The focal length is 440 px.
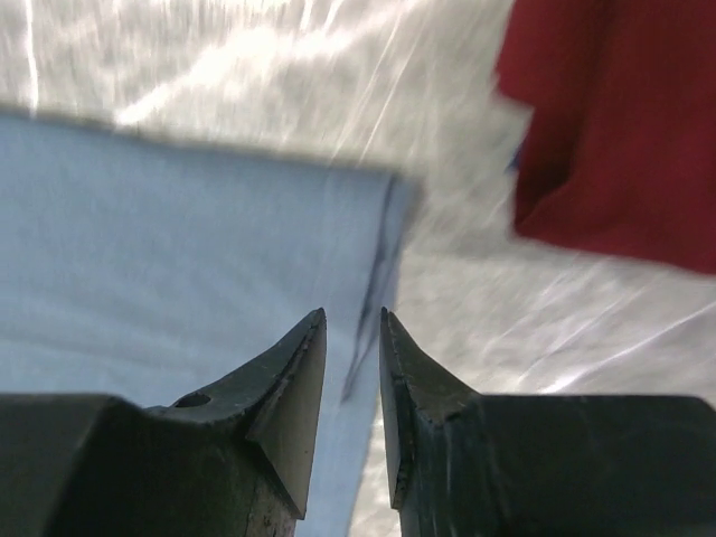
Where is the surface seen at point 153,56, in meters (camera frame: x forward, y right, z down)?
(0.149, -0.073, -0.072)

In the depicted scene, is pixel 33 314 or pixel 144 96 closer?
pixel 144 96

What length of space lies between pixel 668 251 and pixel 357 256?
10.8 cm

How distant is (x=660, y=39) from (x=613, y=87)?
12mm

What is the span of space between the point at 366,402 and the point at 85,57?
187 mm

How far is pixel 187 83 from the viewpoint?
153mm

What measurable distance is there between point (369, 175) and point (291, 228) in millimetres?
39

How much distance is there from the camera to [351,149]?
16.0cm

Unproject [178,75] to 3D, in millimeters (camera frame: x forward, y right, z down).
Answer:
(152, -66, -66)

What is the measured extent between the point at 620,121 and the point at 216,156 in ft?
0.435

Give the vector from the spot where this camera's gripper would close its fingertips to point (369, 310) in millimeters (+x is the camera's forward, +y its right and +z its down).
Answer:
(46, 7, 1)

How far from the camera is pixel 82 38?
149 millimetres

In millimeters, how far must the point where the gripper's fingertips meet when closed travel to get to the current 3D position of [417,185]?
56

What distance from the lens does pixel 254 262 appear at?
0.614 ft

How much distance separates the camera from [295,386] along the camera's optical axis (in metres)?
0.096

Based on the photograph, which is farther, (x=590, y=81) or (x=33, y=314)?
(x=33, y=314)

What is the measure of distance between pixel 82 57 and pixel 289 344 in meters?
0.129

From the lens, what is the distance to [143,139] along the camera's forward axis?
0.540ft

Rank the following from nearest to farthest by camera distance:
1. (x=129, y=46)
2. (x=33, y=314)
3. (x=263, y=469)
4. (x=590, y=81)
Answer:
(x=263, y=469), (x=590, y=81), (x=129, y=46), (x=33, y=314)

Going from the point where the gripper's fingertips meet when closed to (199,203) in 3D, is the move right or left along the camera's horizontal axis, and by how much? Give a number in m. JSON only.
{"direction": "left", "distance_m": 0.062}

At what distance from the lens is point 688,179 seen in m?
0.098

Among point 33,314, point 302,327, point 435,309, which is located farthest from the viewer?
point 33,314

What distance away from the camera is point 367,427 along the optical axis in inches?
9.22

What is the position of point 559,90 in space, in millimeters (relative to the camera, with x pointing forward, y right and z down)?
(104, 46, -42)

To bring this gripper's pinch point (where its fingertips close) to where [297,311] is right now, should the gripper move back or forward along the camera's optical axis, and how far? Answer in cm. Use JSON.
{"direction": "forward", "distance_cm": 5.0}

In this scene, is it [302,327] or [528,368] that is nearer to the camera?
[302,327]

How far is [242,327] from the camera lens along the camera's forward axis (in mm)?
206
